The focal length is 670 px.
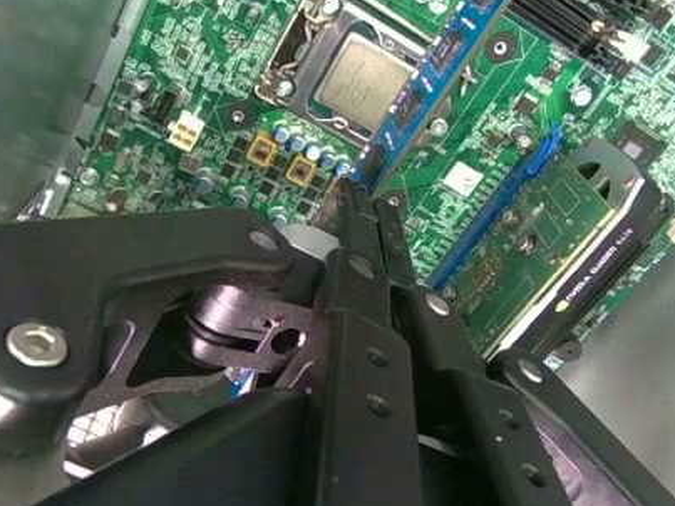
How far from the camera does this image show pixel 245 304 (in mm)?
112

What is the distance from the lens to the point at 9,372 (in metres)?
0.067

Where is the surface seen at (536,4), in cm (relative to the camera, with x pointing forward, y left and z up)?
(24.9, -7.3, 9.2)

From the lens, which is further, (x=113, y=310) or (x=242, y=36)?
(x=242, y=36)

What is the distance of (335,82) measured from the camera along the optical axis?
0.850ft

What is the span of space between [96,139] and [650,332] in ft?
0.828

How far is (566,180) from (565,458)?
15.4 centimetres

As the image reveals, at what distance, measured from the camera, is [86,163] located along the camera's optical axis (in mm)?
278

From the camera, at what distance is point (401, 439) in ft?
0.269

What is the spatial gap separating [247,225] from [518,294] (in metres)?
0.144

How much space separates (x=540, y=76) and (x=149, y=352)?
0.689ft

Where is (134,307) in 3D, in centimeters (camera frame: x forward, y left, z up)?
(9.5, 2.9, -0.8)

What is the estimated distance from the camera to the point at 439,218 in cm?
29.3

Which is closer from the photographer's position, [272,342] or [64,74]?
[272,342]

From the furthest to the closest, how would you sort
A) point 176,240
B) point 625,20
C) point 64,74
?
point 625,20 > point 64,74 > point 176,240

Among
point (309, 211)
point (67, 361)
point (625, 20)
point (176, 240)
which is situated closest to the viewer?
point (67, 361)

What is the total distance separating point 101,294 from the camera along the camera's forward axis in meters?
0.085

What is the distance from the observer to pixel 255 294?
11.3 centimetres

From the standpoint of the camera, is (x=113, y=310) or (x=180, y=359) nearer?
(x=113, y=310)

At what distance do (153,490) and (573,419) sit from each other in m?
0.077

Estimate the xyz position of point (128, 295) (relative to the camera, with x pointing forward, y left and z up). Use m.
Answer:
(0.091, 0.029, -0.006)

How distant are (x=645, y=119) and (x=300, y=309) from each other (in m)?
0.212

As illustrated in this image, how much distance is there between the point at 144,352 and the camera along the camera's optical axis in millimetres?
107
